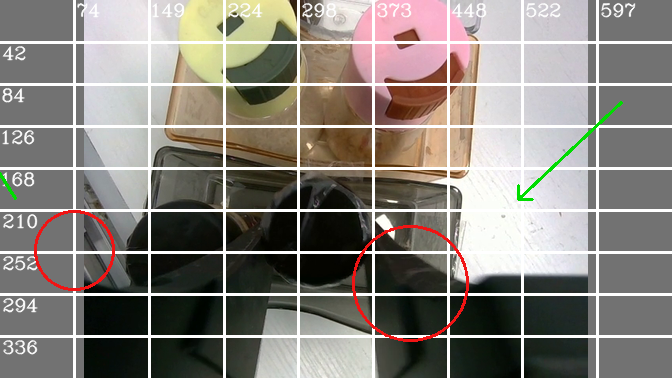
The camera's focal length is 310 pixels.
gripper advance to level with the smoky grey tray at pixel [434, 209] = 1 inch.
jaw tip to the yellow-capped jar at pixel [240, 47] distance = 3 inches.
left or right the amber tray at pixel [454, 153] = Right.
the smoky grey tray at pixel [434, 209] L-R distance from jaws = 3 inches to the right.
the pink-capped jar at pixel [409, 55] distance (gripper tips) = 3 inches.
